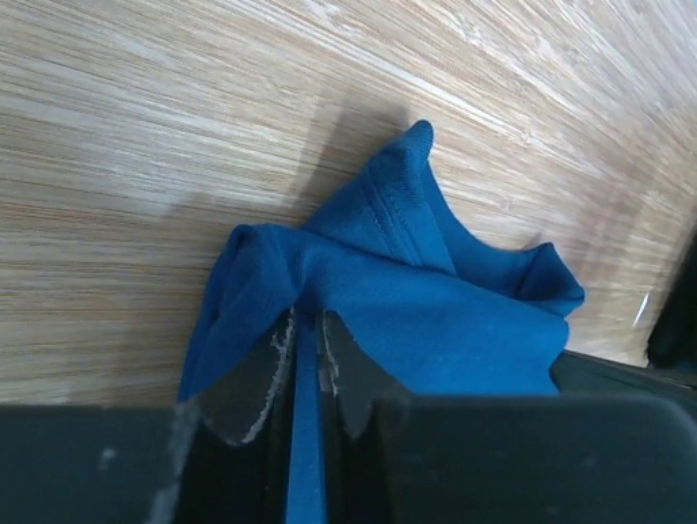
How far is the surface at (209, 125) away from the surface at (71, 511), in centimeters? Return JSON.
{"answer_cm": 10.6}
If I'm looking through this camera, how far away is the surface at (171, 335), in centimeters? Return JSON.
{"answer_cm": 13.6}
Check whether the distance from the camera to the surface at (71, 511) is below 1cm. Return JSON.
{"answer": false}
